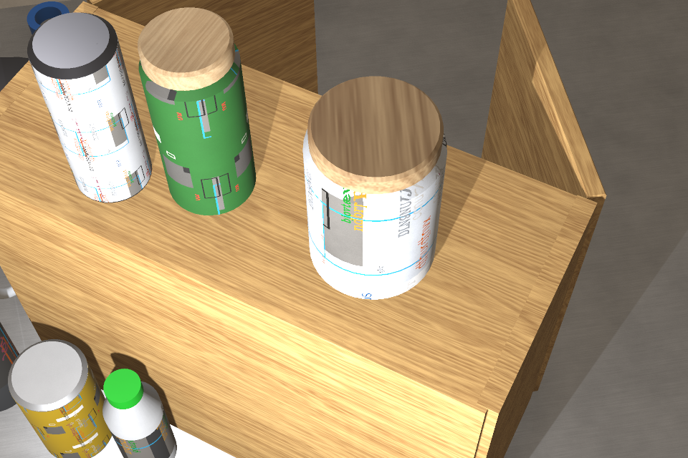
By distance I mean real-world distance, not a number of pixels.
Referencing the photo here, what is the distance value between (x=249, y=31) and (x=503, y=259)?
38.2cm

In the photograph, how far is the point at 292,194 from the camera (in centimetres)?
71.1

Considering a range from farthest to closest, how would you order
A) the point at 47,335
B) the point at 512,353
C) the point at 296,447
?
the point at 47,335, the point at 296,447, the point at 512,353

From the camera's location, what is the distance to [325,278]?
662mm

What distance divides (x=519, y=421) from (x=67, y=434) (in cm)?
40.4

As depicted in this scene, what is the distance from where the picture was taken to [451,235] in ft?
2.270

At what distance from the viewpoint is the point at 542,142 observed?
79.2cm

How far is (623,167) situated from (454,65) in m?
0.229

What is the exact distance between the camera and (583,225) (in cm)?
69.5

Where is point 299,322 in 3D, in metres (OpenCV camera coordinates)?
(-0.028, 0.059, 0.656)

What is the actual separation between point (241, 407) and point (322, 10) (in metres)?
0.595

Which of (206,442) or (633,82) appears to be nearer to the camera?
(206,442)

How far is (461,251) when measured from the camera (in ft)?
2.246

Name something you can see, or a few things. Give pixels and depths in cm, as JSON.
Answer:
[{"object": "jar", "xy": [198, 109], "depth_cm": 60.4}]

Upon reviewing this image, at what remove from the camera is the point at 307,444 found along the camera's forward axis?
0.820 m

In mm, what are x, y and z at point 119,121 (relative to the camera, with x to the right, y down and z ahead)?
(-140, -67, 646)

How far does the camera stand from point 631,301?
1.031 m
